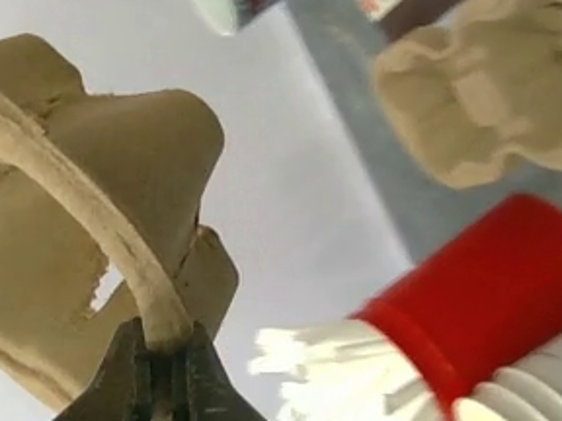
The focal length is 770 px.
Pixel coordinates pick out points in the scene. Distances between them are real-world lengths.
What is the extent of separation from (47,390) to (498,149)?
352 millimetres

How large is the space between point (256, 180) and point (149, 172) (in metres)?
0.629

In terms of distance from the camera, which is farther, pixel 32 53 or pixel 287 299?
pixel 287 299

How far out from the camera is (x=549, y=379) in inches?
18.58

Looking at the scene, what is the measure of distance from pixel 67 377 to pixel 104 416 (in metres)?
0.097

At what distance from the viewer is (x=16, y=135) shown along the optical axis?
0.379ft

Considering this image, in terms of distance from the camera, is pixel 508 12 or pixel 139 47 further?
pixel 139 47

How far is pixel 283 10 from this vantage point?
72.7 cm

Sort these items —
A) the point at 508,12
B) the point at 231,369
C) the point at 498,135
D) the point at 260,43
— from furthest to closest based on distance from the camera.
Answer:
the point at 231,369 > the point at 260,43 > the point at 498,135 > the point at 508,12

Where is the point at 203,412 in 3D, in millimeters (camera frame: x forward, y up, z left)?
(91, -24, 9)

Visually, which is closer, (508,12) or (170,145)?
(170,145)

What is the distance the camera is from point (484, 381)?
1.695 ft

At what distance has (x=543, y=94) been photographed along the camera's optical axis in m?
0.440

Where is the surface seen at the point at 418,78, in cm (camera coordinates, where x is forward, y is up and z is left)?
(53.5, 8.9, -9.1)

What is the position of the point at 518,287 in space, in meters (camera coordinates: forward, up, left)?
(0.529, -0.051, -0.154)

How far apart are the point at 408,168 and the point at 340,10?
155mm

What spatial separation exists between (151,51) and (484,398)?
421 millimetres

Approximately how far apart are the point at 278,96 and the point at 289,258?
6.55 inches

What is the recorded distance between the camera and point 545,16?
0.429 meters

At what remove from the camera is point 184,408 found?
9.4 centimetres

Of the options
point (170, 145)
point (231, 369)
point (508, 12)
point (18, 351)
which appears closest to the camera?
point (170, 145)

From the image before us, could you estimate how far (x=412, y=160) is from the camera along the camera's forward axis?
69.0 cm

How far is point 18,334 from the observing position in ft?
0.625
